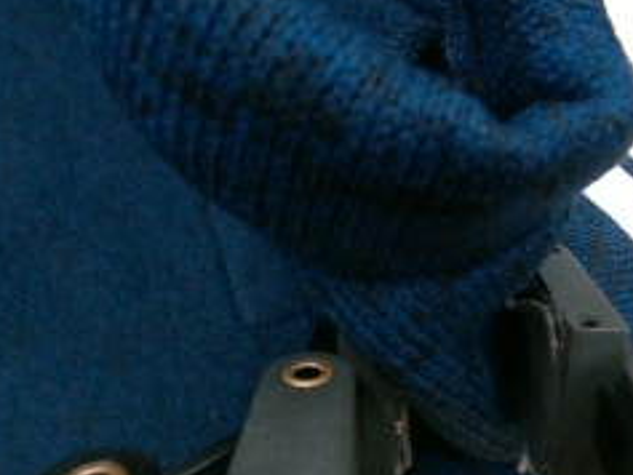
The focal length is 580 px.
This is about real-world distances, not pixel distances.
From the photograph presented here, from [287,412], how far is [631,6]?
207 millimetres

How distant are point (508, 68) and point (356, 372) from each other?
46 mm

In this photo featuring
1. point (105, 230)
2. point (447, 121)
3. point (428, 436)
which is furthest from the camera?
point (105, 230)

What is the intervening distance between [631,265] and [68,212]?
0.115 m

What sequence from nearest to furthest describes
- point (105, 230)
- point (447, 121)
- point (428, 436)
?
point (447, 121), point (428, 436), point (105, 230)

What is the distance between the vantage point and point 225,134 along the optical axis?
0.204 ft

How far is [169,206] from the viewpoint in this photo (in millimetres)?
121

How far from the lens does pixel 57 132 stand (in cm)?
13.2

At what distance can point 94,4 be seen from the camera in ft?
0.199

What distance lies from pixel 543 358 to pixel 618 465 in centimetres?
1.5

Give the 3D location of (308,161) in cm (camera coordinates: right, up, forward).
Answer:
(-0.1, 0.8, 6.2)

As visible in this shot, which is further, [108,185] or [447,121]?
[108,185]

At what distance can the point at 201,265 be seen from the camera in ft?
0.369

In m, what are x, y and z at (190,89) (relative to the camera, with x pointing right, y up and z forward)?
(-0.012, 0.015, 0.060)

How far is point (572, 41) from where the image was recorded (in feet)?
0.225

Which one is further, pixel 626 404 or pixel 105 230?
pixel 105 230

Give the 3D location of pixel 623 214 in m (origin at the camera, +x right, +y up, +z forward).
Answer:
(0.071, 0.005, 0.126)

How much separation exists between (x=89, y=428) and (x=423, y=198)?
6.7 centimetres

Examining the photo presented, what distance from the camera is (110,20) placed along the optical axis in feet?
0.197

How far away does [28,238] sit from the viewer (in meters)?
0.115

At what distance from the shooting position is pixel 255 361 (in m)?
0.101

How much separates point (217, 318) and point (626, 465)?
6.9 centimetres
